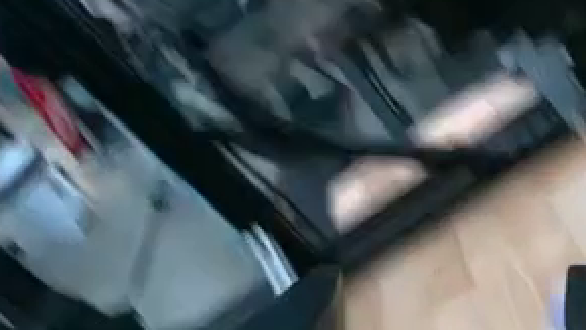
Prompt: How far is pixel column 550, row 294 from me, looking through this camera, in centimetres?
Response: About 49cm.

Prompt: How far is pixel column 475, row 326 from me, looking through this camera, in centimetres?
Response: About 52cm.

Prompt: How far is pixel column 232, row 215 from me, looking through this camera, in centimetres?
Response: About 65cm.

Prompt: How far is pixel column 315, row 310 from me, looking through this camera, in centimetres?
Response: About 8cm.

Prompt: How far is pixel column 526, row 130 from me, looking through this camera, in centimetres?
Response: About 63cm.

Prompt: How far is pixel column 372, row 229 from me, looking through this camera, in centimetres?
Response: About 70cm.

